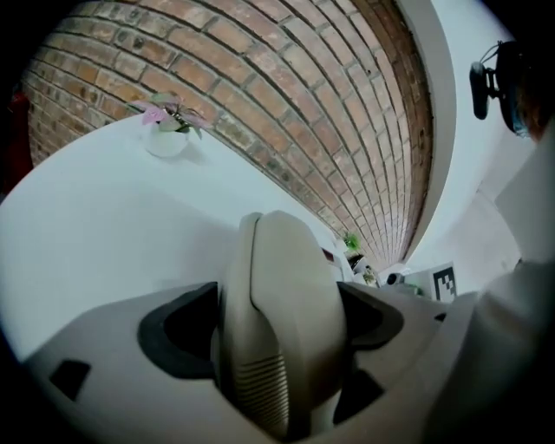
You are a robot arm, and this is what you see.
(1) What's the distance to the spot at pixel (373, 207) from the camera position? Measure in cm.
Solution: about 60.4 cm
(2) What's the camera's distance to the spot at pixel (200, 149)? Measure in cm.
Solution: about 20.7 cm
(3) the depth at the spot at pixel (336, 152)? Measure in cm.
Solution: about 36.1 cm
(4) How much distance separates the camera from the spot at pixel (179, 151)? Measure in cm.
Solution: about 13.6 cm
